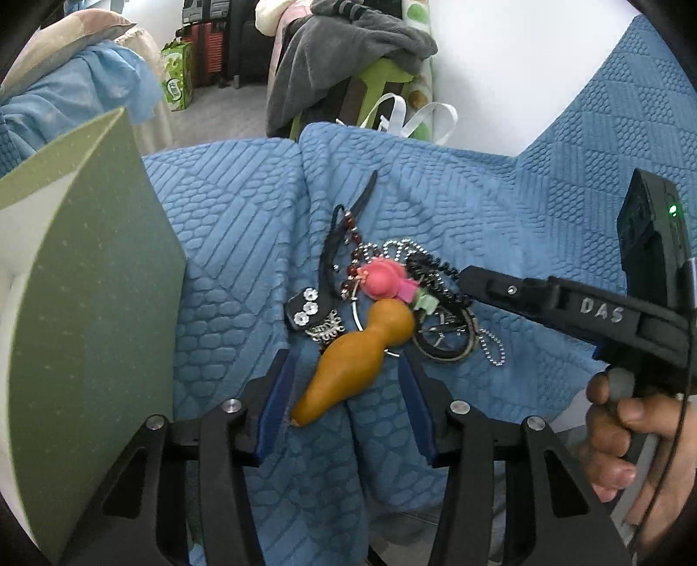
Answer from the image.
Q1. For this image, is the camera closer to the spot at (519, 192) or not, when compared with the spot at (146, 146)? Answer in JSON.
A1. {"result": true}

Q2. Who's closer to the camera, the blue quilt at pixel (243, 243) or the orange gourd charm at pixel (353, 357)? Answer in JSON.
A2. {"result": "orange gourd charm"}

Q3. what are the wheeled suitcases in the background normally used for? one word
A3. Travel

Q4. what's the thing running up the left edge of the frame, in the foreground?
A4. It's a green box with a pale inside, only partly in view.

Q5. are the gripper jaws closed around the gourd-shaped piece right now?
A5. No, the jaws are open with the piece sitting beyond them.

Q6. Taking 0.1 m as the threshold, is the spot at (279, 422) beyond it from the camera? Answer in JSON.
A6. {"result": false}

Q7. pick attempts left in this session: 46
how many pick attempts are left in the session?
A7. There are 46 pick attempts left.

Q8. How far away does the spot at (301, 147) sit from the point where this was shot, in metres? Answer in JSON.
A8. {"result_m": 0.231}

